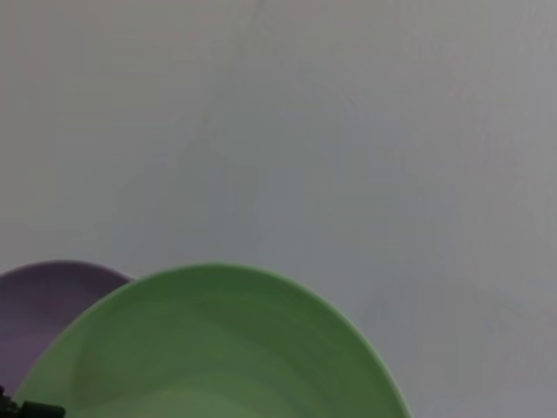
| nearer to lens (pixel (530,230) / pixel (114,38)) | pixel (530,230) |
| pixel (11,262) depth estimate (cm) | 60 |
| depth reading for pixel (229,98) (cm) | 64 |
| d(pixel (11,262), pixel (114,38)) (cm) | 30 |
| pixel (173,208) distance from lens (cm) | 61 |
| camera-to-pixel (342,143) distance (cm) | 60 |
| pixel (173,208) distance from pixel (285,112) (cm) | 17 |
